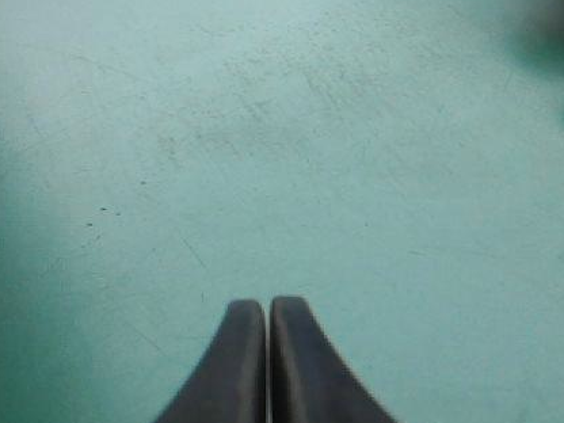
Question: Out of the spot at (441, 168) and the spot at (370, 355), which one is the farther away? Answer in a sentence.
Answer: Between the spot at (441, 168) and the spot at (370, 355), the more distant from the lens is the spot at (441, 168).

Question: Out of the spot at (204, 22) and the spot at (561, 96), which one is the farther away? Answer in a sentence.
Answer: Between the spot at (204, 22) and the spot at (561, 96), the more distant from the lens is the spot at (204, 22).

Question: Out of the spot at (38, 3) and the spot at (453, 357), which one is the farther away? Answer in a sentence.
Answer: Between the spot at (38, 3) and the spot at (453, 357), the more distant from the lens is the spot at (38, 3).

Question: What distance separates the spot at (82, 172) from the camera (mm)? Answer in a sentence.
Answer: The depth of the spot at (82, 172) is 419 millimetres.

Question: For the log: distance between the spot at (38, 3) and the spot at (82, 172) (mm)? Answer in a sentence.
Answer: The actual distance between the spot at (38, 3) and the spot at (82, 172) is close to 249 millimetres.

